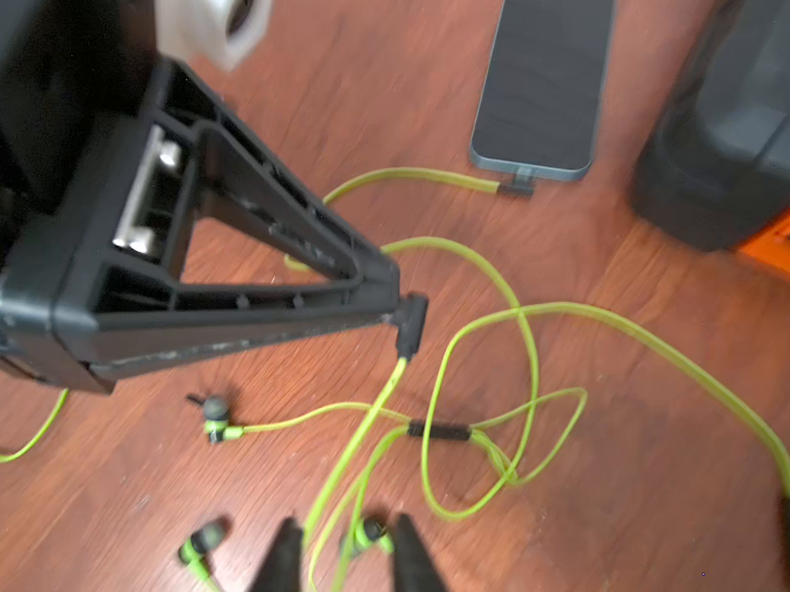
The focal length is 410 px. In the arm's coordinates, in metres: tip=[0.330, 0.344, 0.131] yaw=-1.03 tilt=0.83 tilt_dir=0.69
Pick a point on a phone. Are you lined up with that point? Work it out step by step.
Phone: pixel (534, 128)
Going straight down, the gripper lands at: (387, 505)
Gap right in the picture ≈ 0.094 m
Gap up in the picture ≈ 0.198 m
Picture right, in the arm's axes = (cos(yaw), sin(yaw)) = (cos(-1.03), sin(-1.03)) = (0.515, -0.857)
Picture up, in the arm's axes = (-sin(yaw), cos(yaw)) = (0.857, 0.515)
Move = gap right × picture right + gap up × picture up = 0.094 × (0.515, -0.857) + 0.198 × (0.857, 0.515) = (0.218, 0.021) m
New position = tip + move = (0.330, 0.344) + (0.218, 0.021) = (0.548, 0.365) m
Length of the move = √(0.218² + 0.021²) = 0.219 m
Lined up (within 0.02 m)? 0.219 ≥ 0.02, so no
